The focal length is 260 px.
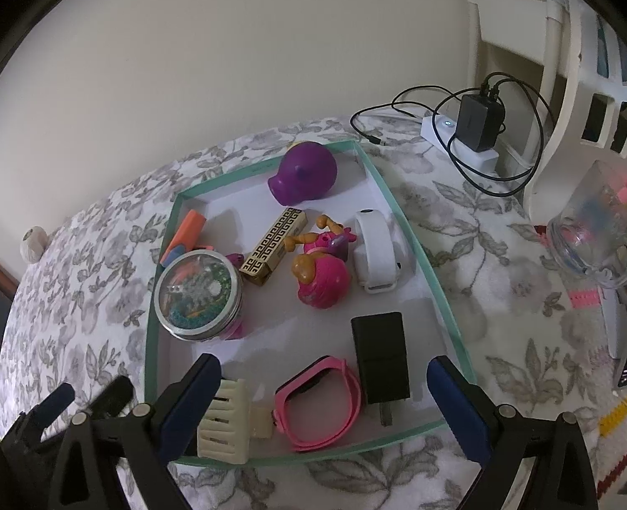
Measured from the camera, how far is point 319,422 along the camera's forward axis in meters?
0.141

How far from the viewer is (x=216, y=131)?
1.395ft

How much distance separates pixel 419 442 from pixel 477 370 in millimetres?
65

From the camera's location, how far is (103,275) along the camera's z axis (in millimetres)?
278

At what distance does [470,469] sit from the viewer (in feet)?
0.323

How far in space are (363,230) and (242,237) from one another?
13.2cm

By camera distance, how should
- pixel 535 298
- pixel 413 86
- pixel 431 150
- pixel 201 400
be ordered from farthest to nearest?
pixel 413 86 > pixel 431 150 > pixel 535 298 > pixel 201 400

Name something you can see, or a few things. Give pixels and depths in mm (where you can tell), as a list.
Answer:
- purple toy [307,171]: 231 mm
- black charger [382,357]: 126 mm
- small pale ball [34,242]
- pink watch [317,405]: 148 mm
- cream comb [226,422]: 112 mm
- clear glass mug [597,230]

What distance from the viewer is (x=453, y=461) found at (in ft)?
0.349

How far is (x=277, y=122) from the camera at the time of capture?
427mm

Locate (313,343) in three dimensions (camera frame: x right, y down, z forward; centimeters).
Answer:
(0.0, 6.3, 17.4)

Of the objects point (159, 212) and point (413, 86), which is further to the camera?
point (413, 86)

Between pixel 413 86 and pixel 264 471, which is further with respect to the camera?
pixel 413 86

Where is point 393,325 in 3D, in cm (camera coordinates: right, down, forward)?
(4.4, 3.8, 13.2)

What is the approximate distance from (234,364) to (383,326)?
0.116m

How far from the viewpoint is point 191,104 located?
375mm

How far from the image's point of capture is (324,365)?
0.476ft

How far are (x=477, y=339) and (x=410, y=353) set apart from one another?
0.178ft
